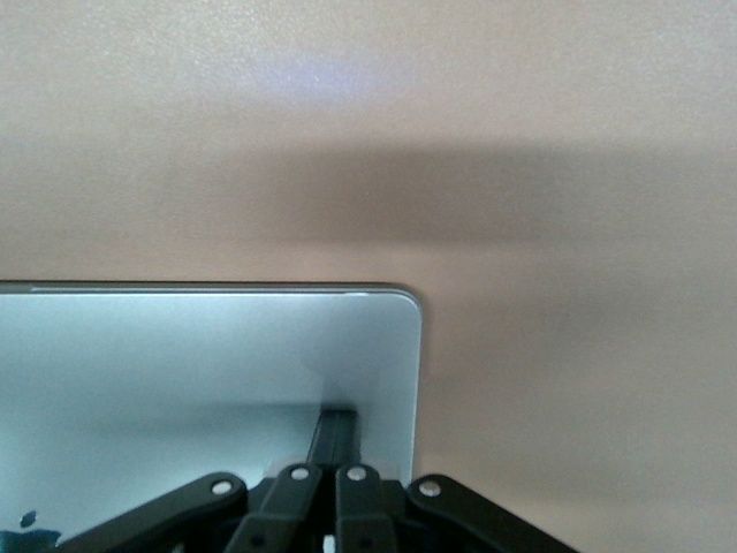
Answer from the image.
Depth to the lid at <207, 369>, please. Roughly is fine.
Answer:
I'd estimate 6 in.
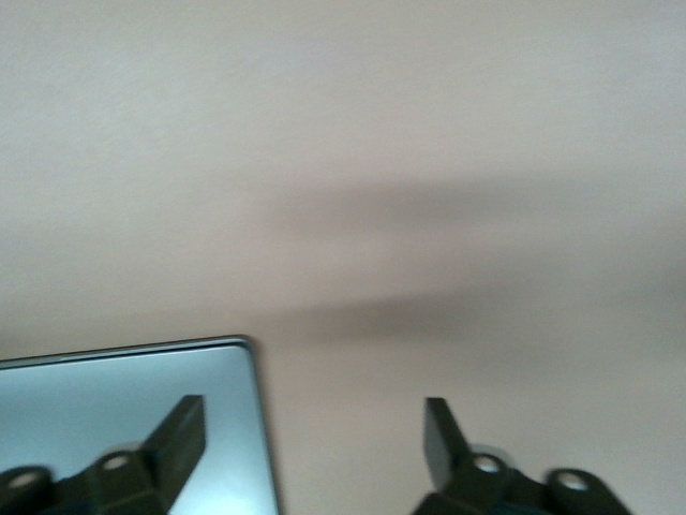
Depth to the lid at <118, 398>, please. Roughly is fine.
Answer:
I'd estimate 11 in.
